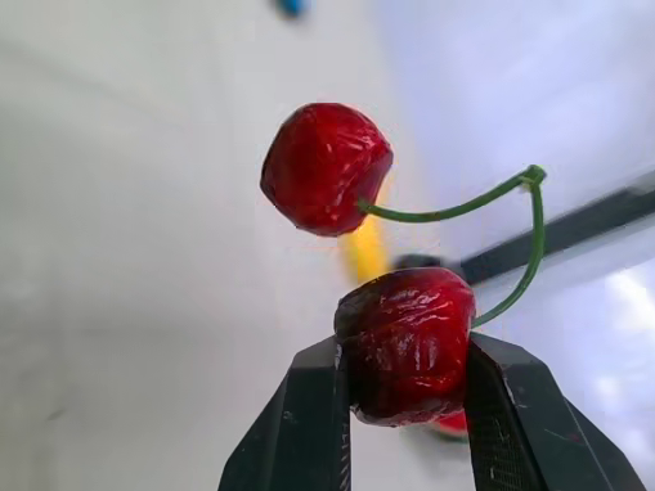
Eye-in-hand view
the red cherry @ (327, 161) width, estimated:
0.024m.
